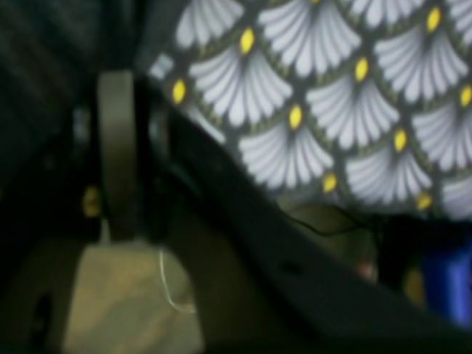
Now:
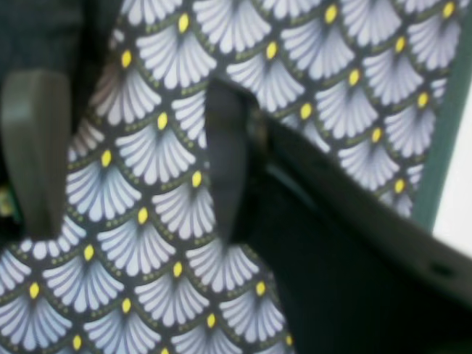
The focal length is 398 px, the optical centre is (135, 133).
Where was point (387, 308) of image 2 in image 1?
on the gripper
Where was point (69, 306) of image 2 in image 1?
out of view
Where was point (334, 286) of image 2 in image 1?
on the gripper
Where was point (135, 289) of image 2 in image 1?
out of view
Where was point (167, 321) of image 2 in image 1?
out of view
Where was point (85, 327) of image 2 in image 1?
out of view
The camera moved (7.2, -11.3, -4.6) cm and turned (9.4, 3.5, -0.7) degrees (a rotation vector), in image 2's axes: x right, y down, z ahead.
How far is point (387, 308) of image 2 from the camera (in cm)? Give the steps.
Match in image 1: it moves with the camera, so can't triangulate
Depth by eye ≈ 5.5 cm
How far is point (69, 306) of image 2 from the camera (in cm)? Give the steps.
Match in image 1: out of view, so can't triangulate
Depth by eye ≈ 16.7 cm
